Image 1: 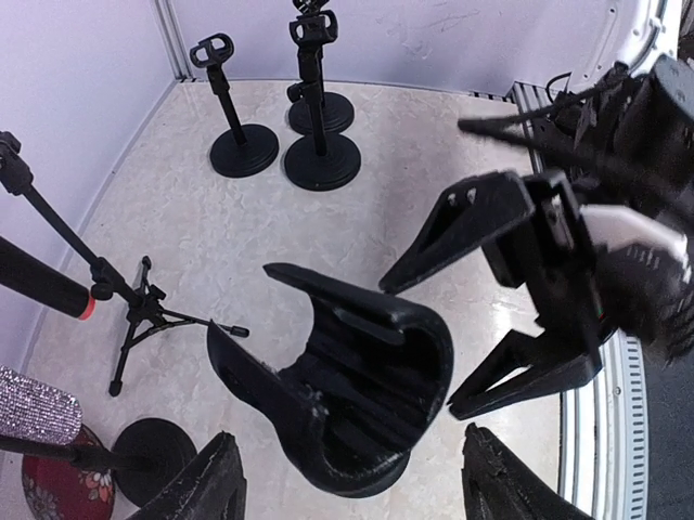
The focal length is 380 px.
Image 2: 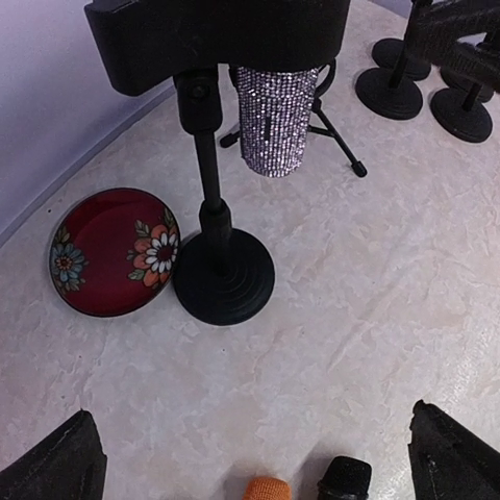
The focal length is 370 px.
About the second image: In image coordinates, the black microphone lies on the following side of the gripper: right.
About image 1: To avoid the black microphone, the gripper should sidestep right.
